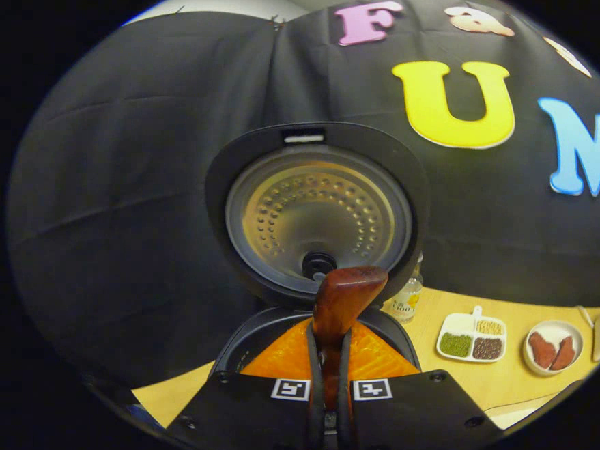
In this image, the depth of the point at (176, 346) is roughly 0.626 m.
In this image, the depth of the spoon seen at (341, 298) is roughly 0.092 m.
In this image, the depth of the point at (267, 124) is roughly 0.837 m.
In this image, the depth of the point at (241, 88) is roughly 0.742 m.
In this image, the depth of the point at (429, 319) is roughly 0.423 m.
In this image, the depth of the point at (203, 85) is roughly 0.632 m.
